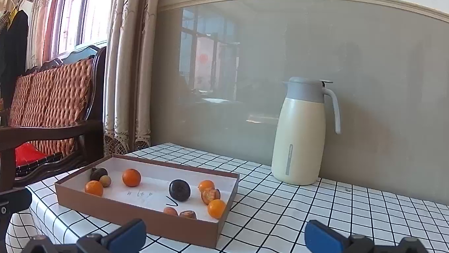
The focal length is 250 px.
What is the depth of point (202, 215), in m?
0.444
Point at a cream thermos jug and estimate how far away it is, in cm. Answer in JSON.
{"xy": [300, 132], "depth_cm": 58.2}
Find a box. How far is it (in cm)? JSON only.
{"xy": [121, 203], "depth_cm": 36.6}
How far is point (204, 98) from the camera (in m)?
0.847
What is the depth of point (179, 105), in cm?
90.0
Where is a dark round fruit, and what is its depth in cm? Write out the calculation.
Location: (180, 190)
Edges: (179, 179), (179, 201)
Apparent size = 201 - 179 = 22 px
Real size ~ 4.3 cm
Depth = focal length * real size / apparent size = 250 * 4.3 / 22 = 48.9 cm
